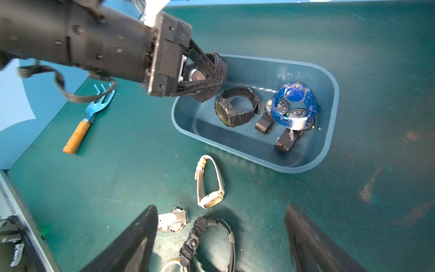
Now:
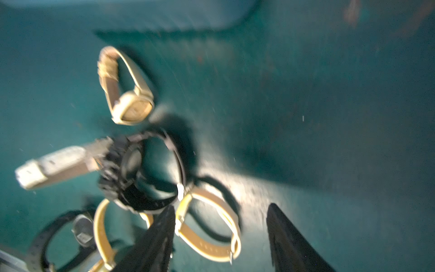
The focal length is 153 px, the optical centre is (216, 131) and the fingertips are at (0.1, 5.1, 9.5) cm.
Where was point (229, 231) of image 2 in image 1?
out of view
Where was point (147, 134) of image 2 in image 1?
[218, 224]
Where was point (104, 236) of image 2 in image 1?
out of view
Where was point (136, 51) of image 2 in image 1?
[220, 160]
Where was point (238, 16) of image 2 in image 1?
[292, 172]
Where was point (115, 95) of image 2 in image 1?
[200, 184]
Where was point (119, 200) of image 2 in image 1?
[186, 268]
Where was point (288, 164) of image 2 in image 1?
out of view
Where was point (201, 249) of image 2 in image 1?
out of view
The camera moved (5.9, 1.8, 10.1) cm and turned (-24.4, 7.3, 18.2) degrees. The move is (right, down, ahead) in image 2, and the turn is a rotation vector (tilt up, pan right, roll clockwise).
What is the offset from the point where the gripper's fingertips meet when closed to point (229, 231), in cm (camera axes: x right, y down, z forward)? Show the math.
Match in image 1: out of view, so can't triangulate
Depth by eye ≈ 15.8 cm
Right of the camera ≈ 1.3 cm
Down from the camera ≈ 9.7 cm
Offset = (right, down, depth) − fingertips = (1.3, 9.7, 15.8) − (0.1, 5.1, 9.5) = (1.2, 4.6, 6.3) cm
Is that point where the fingertips would close? no
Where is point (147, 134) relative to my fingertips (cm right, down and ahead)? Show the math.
Match in image 1: (218, 224)
Lens distortion: small
Corrected for the turn = (218, 224) rotated by (24.4, -7.3, -18.2) degrees = (215, 149)
Shift in x = 215 − 147 = 68 px
Pixels from centre = 215 − 216 = -1 px
Depth = (focal length × move right − pixels from centre × move ahead) ÷ shift = (153 × 5.9 − (-1) × 10.1) ÷ 68 = (902.7 − (-10.1)) ÷ 68 = 912.8 ÷ 68 = 13.4 cm
Right of the camera = (x − centre x) × depth ÷ focal length = (147 − 216) × 13.4 ÷ 153 = -6.0 cm
Down from the camera = (y − centre y) × depth ÷ focal length = (134 − 131) × 13.4 ÷ 153 = 0.3 cm
Offset = (right, down, depth) − fingertips = (-6.0, 0.3, 13.4) − (0.1, 5.1, 9.5) = (-6.1, -4.8, 3.9) cm
Is that point where the fingertips would close? no
